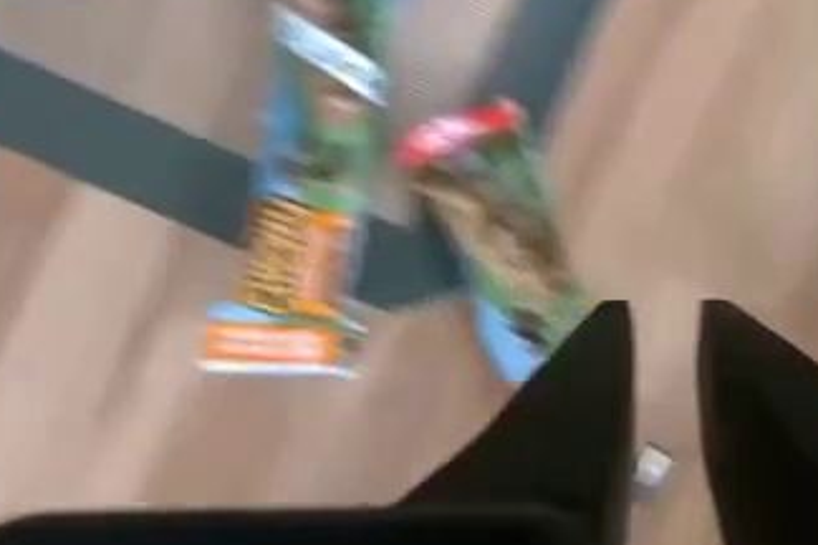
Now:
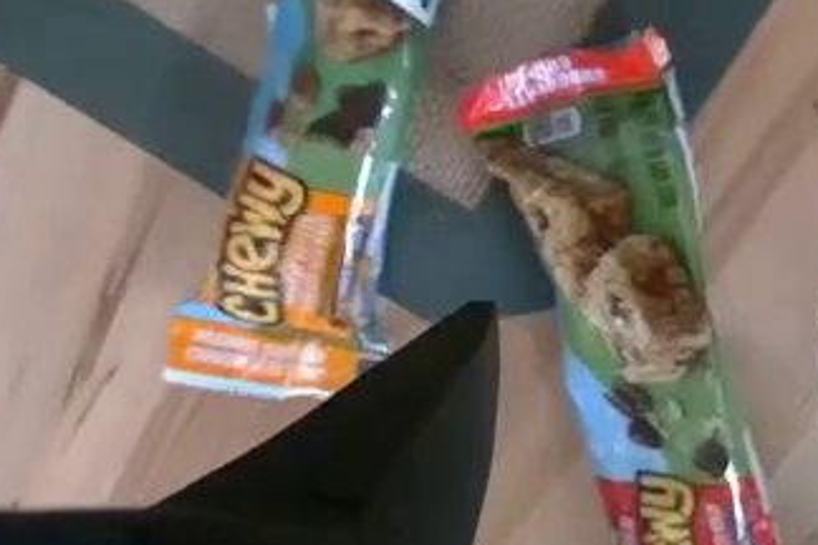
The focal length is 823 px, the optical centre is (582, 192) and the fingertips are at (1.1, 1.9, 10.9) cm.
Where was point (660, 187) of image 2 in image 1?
[531, 188]
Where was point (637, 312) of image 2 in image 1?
[527, 262]
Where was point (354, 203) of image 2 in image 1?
[340, 218]
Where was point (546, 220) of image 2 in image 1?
[464, 215]
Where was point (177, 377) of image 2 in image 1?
[212, 366]
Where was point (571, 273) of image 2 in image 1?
[483, 246]
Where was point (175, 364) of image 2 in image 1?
[209, 356]
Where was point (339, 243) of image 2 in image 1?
[333, 246]
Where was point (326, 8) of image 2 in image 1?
[319, 102]
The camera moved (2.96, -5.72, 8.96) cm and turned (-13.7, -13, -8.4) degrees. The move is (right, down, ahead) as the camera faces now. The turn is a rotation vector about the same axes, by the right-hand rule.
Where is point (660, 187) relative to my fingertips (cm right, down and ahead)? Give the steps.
In image 1: (531, 188)
Lens distortion: small
With the camera's turn undone = (531, 188) rotated by (13.7, 13, 8.4) degrees = (737, -8)
Shift in y = -8 − 187 = -195 px
Pixels from centre = -8 − 192 = -200 px
Depth = (focal length × move down − pixels from centre × move ahead) / shift = (823 × (-5.72) − (-200) × 8.96) / (-195) = (-4707.56 − (-1792)) / (-195) = -2915.56 / (-195) = 15.0 cm
Right of the camera = (x − centre x) × depth / focal length = (660 − 582) × 15.0 / 823 = 1.4 cm
Down from the camera = (y − centre y) × depth / focal length = (187 − 192) × 15.0 / 823 = -0.1 cm
Offset = (right, down, depth) − fingertips = (1.4, -0.1, 15.0) − (1.1, 1.9, 10.9) = (0.3, -2.0, 4.1) cm
Between the fingers? no
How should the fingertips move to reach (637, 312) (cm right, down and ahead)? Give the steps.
In image 1: (527, 262)
Lens distortion: small
With the camera's turn undone = (527, 262) rotated by (13.7, 13, 8.4) degrees = (720, 69)
Shift in y = 69 − 312 = -243 px
Pixels from centre = 69 − 192 = -123 px
Depth = (focal length × move down − pixels from centre × move ahead) / shift = (823 × (-5.72) − (-123) × 8.96) / (-243) = (-4707.56 − (-1102.08)) / (-243) = -3605.48 / (-243) = 14.8 cm
Right of the camera = (x − centre x) × depth / focal length = (637 − 582) × 14.8 / 823 = 1.0 cm
Down from the camera = (y − centre y) × depth / focal length = (312 − 192) × 14.8 / 823 = 2.2 cm
Offset = (right, down, depth) − fingertips = (1.0, 2.2, 14.8) − (1.1, 1.9, 10.9) = (-0.1, 0.3, 3.9) cm
Between the fingers? no
